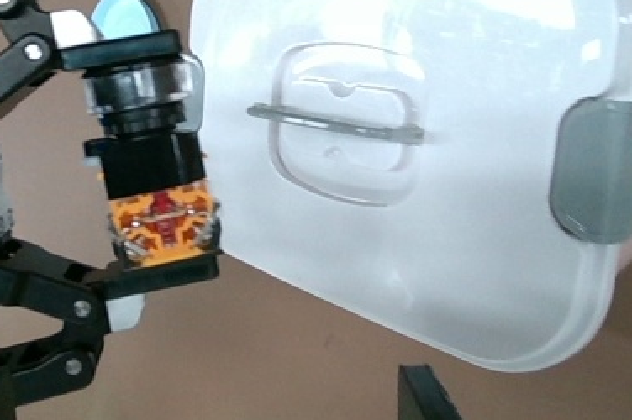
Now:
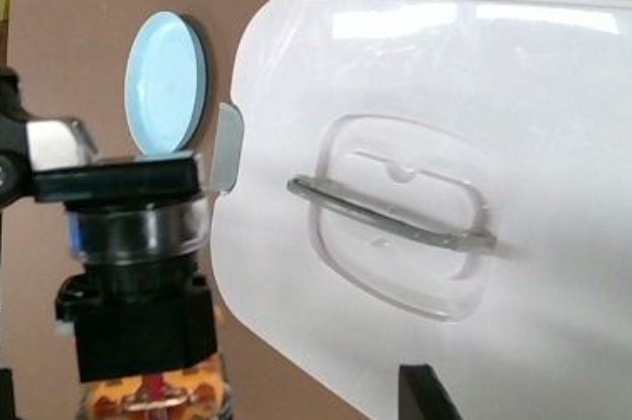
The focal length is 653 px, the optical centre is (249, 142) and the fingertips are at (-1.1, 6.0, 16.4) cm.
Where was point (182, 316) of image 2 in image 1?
[177, 146]
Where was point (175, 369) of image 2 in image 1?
[177, 186]
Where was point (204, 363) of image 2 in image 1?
[197, 183]
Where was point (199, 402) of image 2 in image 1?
[196, 212]
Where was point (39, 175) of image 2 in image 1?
[63, 51]
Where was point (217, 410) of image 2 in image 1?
[210, 218]
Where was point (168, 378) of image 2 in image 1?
[172, 195]
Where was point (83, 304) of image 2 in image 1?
[105, 142]
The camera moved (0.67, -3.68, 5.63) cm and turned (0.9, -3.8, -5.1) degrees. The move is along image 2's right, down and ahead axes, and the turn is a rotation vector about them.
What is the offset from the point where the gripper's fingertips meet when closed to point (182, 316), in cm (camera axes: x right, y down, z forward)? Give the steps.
Same point in image 1: (177, 146)
Lens distortion: small
With the camera's turn undone = (177, 146) rotated by (-0.9, 3.8, 5.1) degrees = (220, 152)
Shift in y = 152 - 316 = -164 px
Pixels from centre = 152 - 142 = 10 px
Depth = (focal length * move down - pixels from centre * move ahead) / shift = (653 * (-3.68) - 10 * 5.63) / (-164) = (-2403.04 - 56.3) / (-164) = -2459.34 / (-164) = 15.0 cm
Right of the camera = (x - centre x) * depth / focal length = (182 - 249) * 15.0 / 653 = -1.5 cm
Down from the camera = (y - centre y) * depth / focal length = (316 - 142) * 15.0 / 653 = 4.0 cm
From the fingertips = (right, down, depth) - fingertips = (-1.5, 4.0, 15.0) - (-1.1, 6.0, 16.4) = (-0.4, -2.0, -1.4) cm
Between the fingers? no
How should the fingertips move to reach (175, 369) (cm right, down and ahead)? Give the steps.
Same point in image 1: (177, 186)
Lens distortion: small
With the camera's turn undone = (177, 186) rotated by (-0.9, 3.8, 5.1) degrees = (216, 191)
Shift in y = 191 - 369 = -178 px
Pixels from centre = 191 - 142 = 49 px
Depth = (focal length * move down - pixels from centre * move ahead) / shift = (653 * (-3.68) - 49 * 5.63) / (-178) = (-2403.04 - 275.87) / (-178) = -2678.91 / (-178) = 15.1 cm
Right of the camera = (x - centre x) * depth / focal length = (175 - 249) * 15.1 / 653 = -1.7 cm
Down from the camera = (y - centre y) * depth / focal length = (369 - 142) * 15.1 / 653 = 5.2 cm
From the fingertips = (right, down, depth) - fingertips = (-1.7, 5.2, 15.1) - (-1.1, 6.0, 16.4) = (-0.6, -0.8, -1.3) cm
Between the fingers? yes
